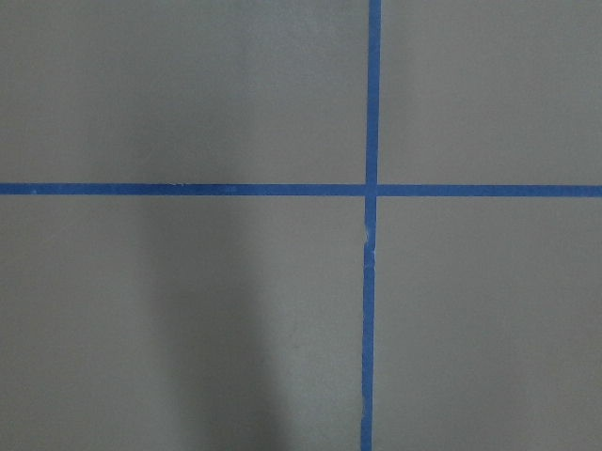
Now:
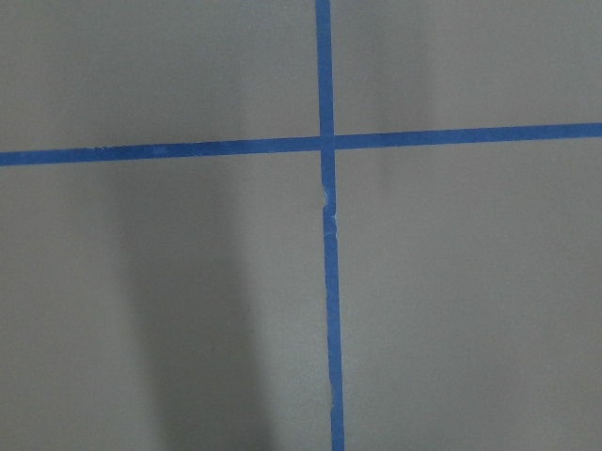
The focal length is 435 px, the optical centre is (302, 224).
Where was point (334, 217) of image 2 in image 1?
[373, 252]
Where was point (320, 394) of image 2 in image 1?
[352, 405]
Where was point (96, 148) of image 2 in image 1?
[177, 185]
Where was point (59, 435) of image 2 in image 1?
[121, 431]
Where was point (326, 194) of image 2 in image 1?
[368, 232]
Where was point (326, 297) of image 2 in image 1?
[363, 320]
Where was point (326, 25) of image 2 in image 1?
[375, 95]
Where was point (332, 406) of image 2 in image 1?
[362, 416]
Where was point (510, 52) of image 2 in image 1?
[524, 124]
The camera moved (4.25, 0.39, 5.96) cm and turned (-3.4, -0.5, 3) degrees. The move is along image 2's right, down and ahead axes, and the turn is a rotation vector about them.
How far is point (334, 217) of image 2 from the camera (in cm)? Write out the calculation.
Same point in image 1: (373, 252)
Lens distortion: small
With the camera's turn undone = (373, 252) rotated by (3.4, 0.5, -3) degrees = (377, 222)
Parallax in x = 377 - 334 = 43 px
Pixels from centre = 377 - 302 = 75 px
Depth = (focal length * move right - pixels from centre * move ahead) / parallax = (435 * 4.25 - 75 * 5.96) / 43 = (1848.75 - 447) / 43 = 1401.75 / 43 = 32.6 cm
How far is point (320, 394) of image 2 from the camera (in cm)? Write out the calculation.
Same point in image 1: (352, 405)
Lens distortion: small
With the camera's turn undone = (352, 405) rotated by (3.4, 0.5, -3) degrees = (363, 373)
Parallax in x = 363 - 320 = 43 px
Pixels from centre = 363 - 302 = 61 px
Depth = (focal length * move right - pixels from centre * move ahead) / parallax = (435 * 4.25 - 61 * 5.96) / 43 = (1848.75 - 363.56) / 43 = 1485.19 / 43 = 34.5 cm
